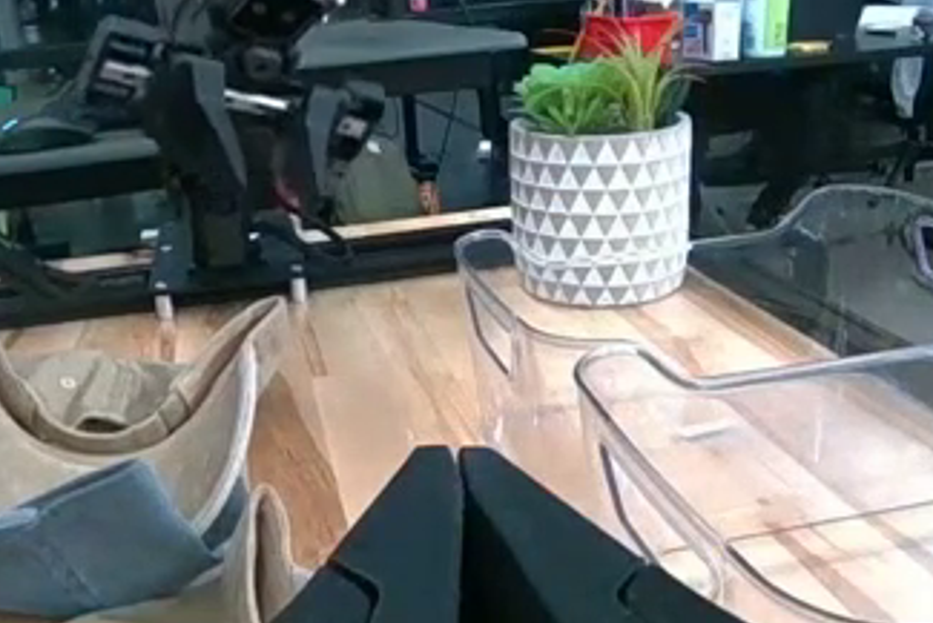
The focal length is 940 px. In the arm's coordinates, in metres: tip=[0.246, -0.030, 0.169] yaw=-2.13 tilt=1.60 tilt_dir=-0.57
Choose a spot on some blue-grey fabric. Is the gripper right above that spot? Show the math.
Blue-grey fabric: at (96, 549)
Where the gripper would land: below the picture
Offset right in the picture ≈ -0.129 m
Offset up in the picture ≈ 0.207 m
Picture right, in the arm's axes = (cos(yaw), sin(yaw)) = (cos(-2.13), sin(-2.13)) = (-0.531, -0.848)
Picture up, in the arm's axes = (-sin(yaw), cos(yaw)) = (0.848, -0.531)
Move = offset right × picture right + offset up × picture up = -0.129 × (-0.531, -0.848) + 0.207 × (0.848, -0.531) = (0.244, -0.001) m
New position = tip + move = (0.246, -0.030) + (0.244, -0.001) = (0.490, -0.031) m
Distance to move = √(0.244² + (-0.001)²) = 0.244 m
Lined up (within 0.02 m)? 0.244 ≥ 0.02, so no
